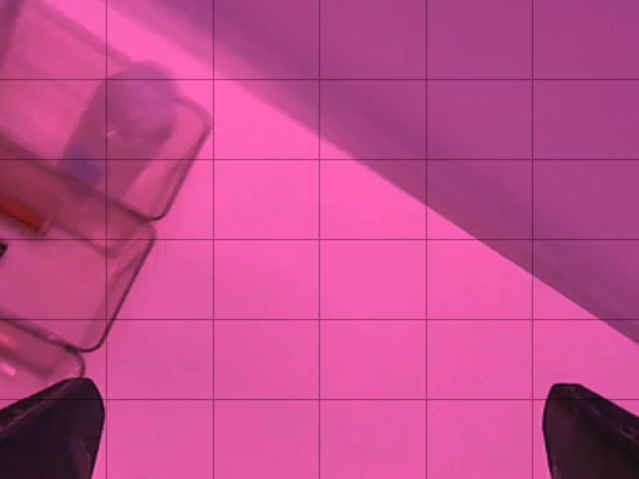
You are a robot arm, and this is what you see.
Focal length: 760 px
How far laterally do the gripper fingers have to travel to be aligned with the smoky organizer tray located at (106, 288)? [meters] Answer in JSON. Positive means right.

{"right_m": -0.135}

